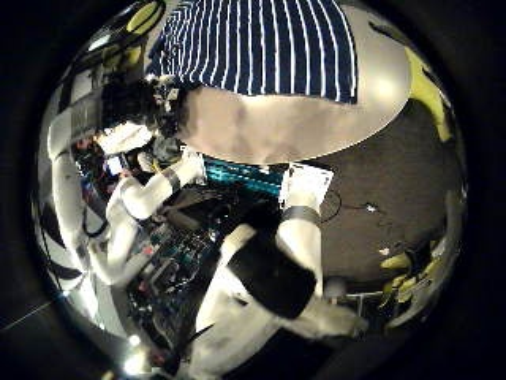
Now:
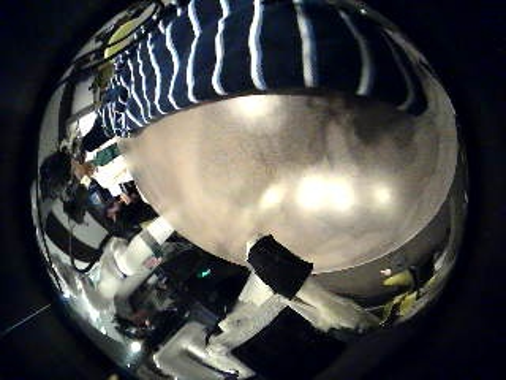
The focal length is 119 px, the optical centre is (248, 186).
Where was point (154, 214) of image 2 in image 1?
hidden
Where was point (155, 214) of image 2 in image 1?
hidden
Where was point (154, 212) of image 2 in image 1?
hidden
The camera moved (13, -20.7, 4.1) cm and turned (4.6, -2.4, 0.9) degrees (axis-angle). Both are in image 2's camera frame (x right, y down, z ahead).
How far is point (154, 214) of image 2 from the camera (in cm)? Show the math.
Match in image 1: hidden, so can't triangulate
Depth ≈ 134.0 cm
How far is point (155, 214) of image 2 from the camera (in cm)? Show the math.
Match in image 1: hidden, so can't triangulate
Depth ≈ 136.1 cm
